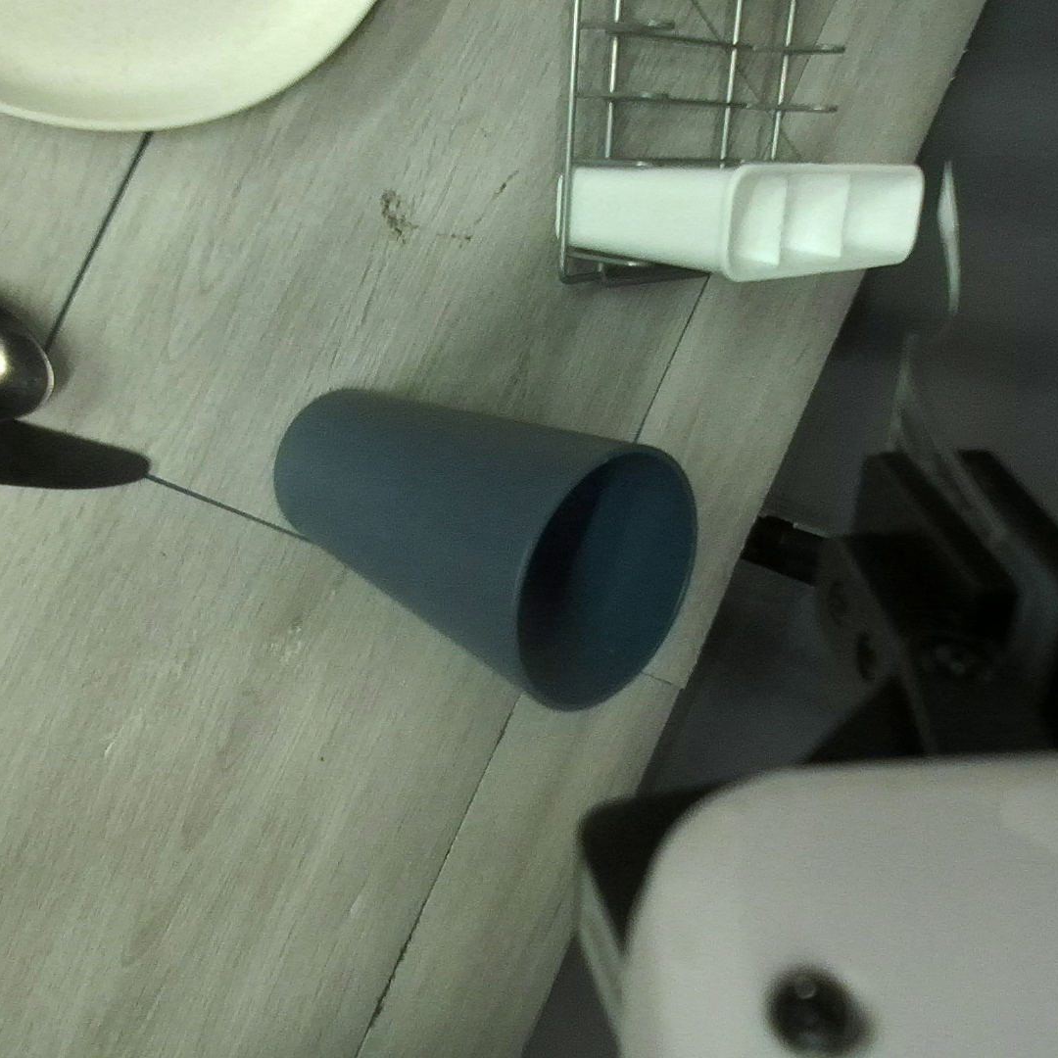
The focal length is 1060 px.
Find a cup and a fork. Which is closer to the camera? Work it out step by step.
Cup: pixel (435, 519), depth: about 32.1 cm
Fork: pixel (949, 246), depth: about 72.0 cm
Depths: 32.1 < 72.0
Closer: cup
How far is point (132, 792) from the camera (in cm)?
40.8
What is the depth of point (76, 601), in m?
0.37
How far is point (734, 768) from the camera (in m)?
0.73
